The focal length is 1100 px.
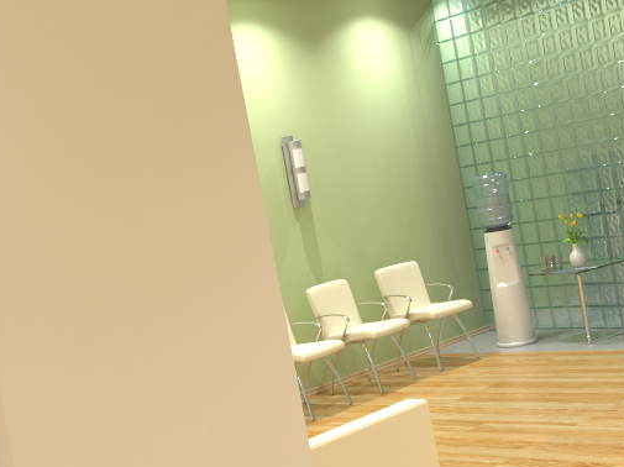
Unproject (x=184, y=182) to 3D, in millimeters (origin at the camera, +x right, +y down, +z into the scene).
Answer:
(-364, -146, 3136)

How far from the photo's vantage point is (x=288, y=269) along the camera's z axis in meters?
8.91

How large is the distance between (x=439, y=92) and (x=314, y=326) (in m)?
2.80

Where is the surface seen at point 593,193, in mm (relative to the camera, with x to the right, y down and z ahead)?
(2401, -340, 9387)

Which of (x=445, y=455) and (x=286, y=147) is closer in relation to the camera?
(x=445, y=455)

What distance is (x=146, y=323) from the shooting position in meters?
3.00

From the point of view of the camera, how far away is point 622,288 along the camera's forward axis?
9.30 metres

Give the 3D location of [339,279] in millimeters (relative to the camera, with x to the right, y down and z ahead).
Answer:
(226, 388, 9137)

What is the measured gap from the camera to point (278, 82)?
29.7 ft

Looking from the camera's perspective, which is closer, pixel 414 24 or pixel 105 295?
pixel 105 295

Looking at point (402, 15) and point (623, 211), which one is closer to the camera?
point (623, 211)

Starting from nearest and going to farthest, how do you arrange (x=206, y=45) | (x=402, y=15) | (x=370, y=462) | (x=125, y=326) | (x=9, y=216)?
(x=9, y=216), (x=125, y=326), (x=206, y=45), (x=370, y=462), (x=402, y=15)

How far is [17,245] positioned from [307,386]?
601 cm

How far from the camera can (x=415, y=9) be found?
10340mm

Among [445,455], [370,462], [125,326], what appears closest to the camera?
[125,326]

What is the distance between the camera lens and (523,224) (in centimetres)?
1010

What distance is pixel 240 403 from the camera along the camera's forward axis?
3.19 m

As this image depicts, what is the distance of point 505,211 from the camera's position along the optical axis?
9.45m

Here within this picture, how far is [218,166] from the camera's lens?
10.6 ft

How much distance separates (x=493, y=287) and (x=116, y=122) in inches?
272

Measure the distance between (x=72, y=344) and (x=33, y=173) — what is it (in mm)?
450

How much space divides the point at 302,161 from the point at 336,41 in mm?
1273

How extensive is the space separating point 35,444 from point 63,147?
77cm
